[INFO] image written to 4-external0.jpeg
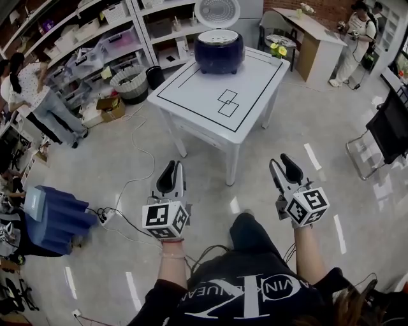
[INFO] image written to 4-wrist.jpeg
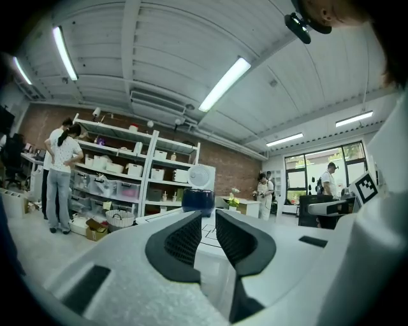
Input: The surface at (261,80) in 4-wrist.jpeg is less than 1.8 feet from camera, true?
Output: No
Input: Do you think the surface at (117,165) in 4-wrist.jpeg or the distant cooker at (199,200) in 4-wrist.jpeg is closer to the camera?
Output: distant cooker at (199,200) in 4-wrist.jpeg
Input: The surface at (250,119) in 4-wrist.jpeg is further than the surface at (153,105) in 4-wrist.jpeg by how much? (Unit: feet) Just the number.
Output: 2.0
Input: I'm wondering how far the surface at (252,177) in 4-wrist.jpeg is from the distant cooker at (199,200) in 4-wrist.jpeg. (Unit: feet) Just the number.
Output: 13.2
